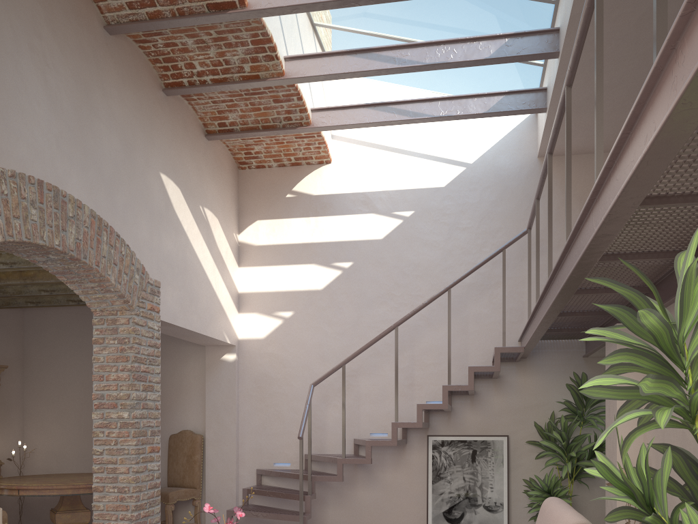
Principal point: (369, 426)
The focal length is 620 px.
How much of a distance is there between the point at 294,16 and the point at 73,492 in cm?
488

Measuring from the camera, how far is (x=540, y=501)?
6146mm

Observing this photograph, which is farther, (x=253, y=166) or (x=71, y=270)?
(x=253, y=166)

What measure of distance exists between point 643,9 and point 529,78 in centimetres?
194

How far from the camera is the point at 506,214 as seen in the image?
693cm

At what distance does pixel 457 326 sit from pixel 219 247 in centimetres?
282

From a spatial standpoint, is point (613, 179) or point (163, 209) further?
point (163, 209)

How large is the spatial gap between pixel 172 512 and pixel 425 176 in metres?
4.98

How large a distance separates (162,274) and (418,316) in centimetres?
285

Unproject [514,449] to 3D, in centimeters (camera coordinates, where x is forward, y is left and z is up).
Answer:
(691, -162, -25)

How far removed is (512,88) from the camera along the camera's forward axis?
653 centimetres

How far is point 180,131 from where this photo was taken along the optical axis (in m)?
6.00

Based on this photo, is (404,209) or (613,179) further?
(404,209)

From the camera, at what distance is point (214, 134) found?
6508 millimetres

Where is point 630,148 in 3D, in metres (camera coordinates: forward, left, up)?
(2.01, -0.85, 0.91)

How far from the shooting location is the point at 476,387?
6986 mm

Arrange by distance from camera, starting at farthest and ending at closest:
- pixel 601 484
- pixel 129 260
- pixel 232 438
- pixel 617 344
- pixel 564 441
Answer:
pixel 232 438 > pixel 601 484 > pixel 564 441 > pixel 129 260 > pixel 617 344

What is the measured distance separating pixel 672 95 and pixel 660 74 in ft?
0.43

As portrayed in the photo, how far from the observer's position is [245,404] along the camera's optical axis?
24.4ft

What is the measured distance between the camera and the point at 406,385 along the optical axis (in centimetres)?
712

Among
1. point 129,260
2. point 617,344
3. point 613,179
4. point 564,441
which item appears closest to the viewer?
point 613,179

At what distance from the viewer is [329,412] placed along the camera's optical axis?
7.27 meters

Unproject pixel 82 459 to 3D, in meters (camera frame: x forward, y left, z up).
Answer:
(7.81, 3.63, -0.41)
